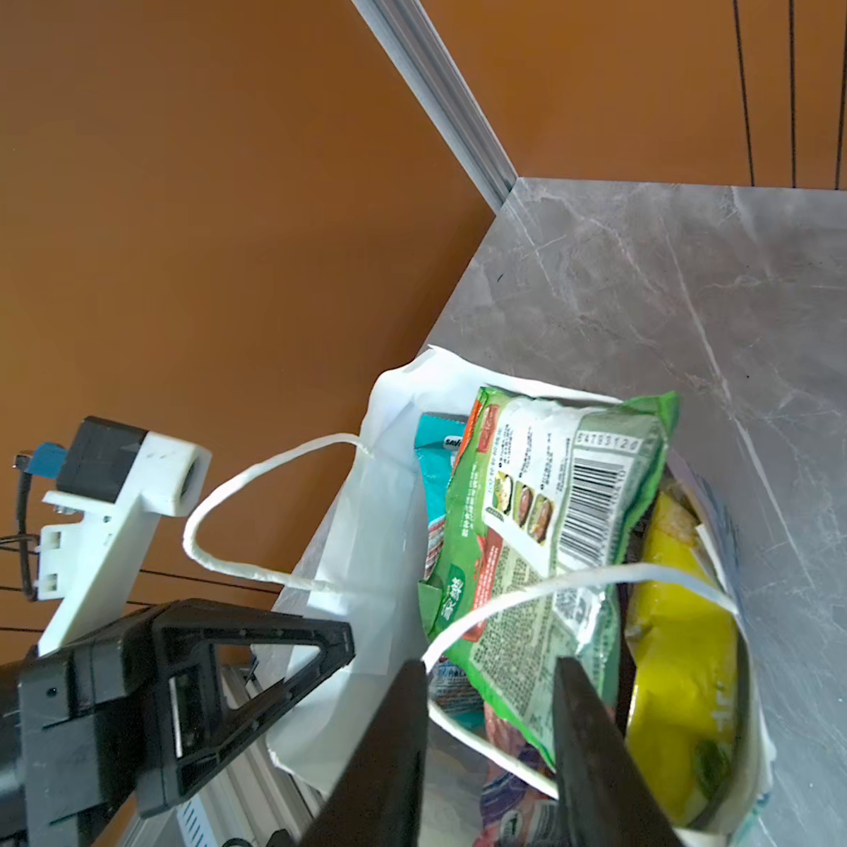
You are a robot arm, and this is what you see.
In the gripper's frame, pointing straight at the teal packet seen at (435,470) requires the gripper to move down.
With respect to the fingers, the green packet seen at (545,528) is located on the right.
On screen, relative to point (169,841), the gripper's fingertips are higher.
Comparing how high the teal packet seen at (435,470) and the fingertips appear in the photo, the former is higher.
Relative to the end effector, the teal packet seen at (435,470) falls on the left.
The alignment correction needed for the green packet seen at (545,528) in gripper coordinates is 2 cm right and 3 cm down.
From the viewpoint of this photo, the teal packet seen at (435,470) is 27 cm away.
